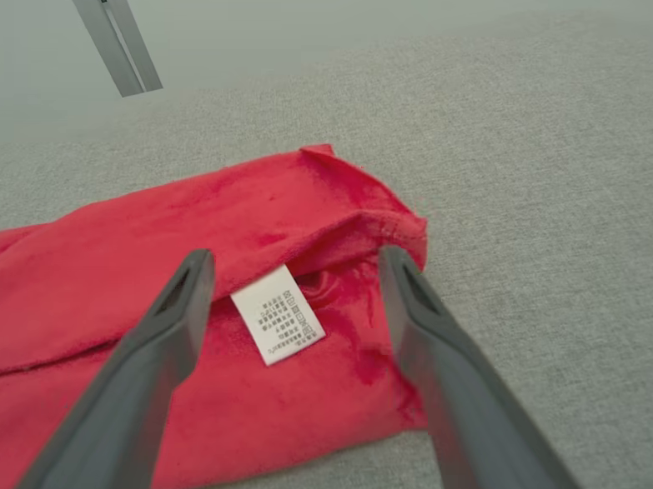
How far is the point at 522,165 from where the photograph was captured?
233mm

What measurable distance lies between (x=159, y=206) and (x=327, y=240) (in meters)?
0.102

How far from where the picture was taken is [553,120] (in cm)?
25.9

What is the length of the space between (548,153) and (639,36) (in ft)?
0.650

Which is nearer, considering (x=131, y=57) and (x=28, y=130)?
(x=28, y=130)

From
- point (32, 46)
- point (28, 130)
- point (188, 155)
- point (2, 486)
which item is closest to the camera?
point (2, 486)

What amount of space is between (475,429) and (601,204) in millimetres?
186

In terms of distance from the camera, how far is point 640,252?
0.621ft

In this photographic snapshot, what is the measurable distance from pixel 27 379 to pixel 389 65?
32.5 cm

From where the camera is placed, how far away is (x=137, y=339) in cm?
7.5

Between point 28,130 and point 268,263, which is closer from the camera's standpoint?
point 268,263

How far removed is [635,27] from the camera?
0.353 meters

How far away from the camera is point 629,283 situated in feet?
0.591

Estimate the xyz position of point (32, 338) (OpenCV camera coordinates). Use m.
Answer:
(-0.129, 0.042, 0.168)

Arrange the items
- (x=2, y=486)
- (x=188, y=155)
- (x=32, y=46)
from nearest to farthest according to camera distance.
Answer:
(x=2, y=486), (x=188, y=155), (x=32, y=46)

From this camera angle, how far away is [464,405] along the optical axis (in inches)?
2.75

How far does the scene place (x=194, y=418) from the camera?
0.147 metres

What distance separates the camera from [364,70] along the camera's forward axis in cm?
34.0

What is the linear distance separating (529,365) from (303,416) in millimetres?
86

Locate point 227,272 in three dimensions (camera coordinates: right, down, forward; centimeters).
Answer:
(-4.0, 1.2, 16.4)

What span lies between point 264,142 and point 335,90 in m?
0.083

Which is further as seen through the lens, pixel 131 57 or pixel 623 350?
pixel 131 57

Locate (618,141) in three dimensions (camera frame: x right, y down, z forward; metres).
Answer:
(0.161, -0.057, 0.240)
